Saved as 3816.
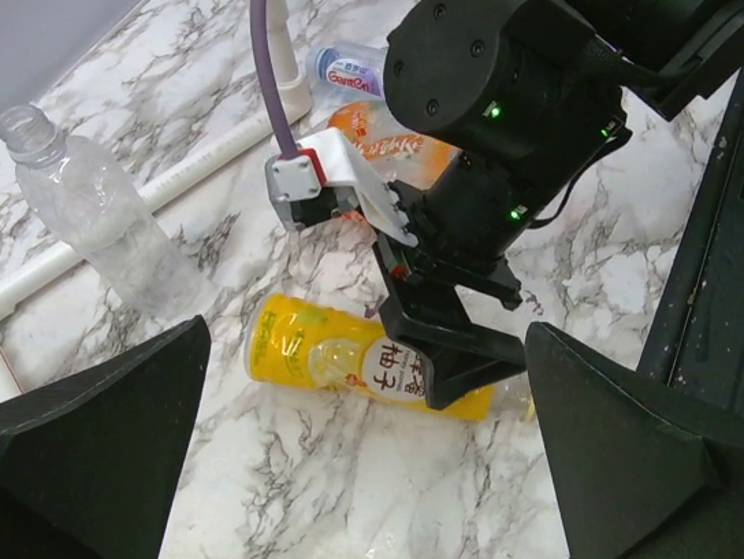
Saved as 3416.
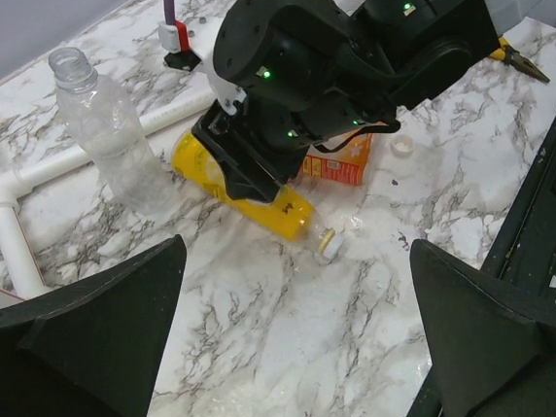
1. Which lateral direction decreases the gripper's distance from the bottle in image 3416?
left
